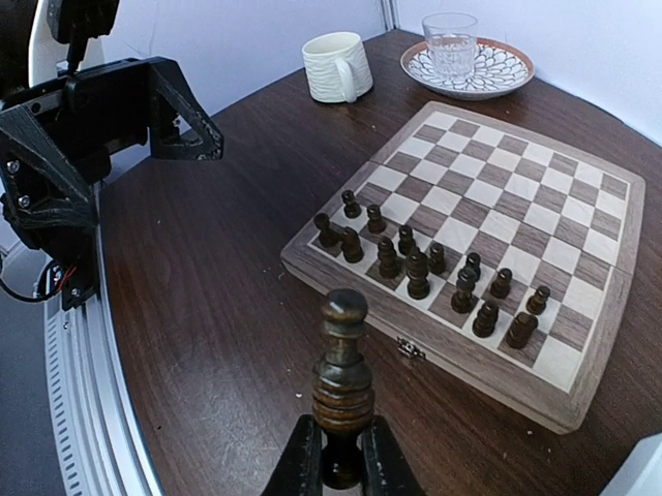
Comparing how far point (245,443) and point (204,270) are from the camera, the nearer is point (245,443).
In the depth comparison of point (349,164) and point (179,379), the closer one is point (179,379).
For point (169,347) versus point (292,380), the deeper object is point (169,347).
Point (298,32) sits 62.2 cm from the camera.
